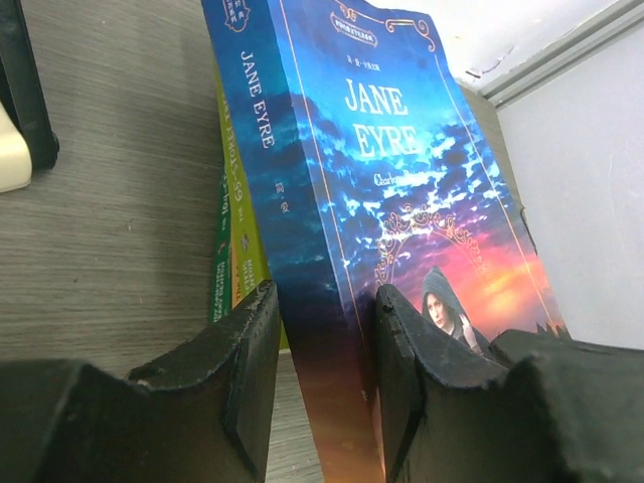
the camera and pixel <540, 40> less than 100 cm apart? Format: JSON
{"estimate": true}
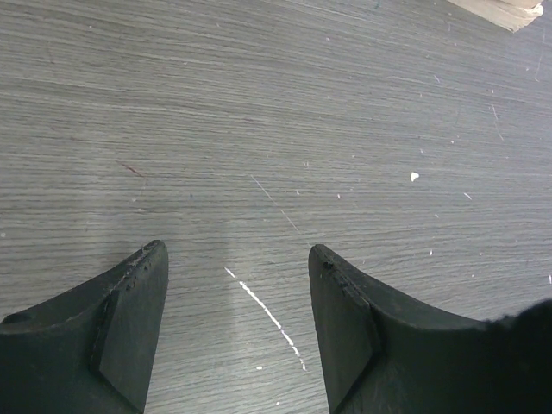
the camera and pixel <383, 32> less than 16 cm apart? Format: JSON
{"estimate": false}
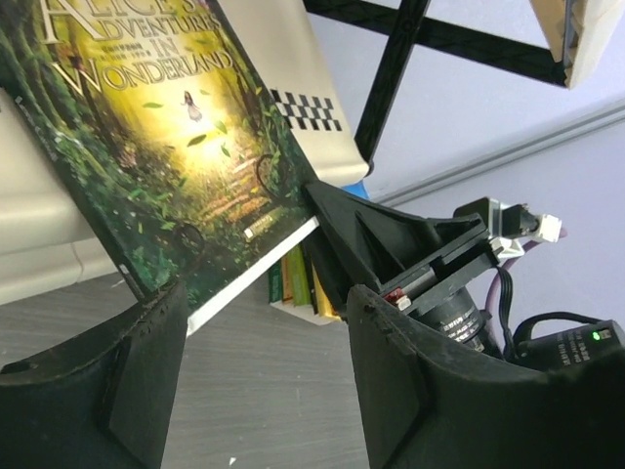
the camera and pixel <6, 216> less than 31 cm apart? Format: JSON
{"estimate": true}
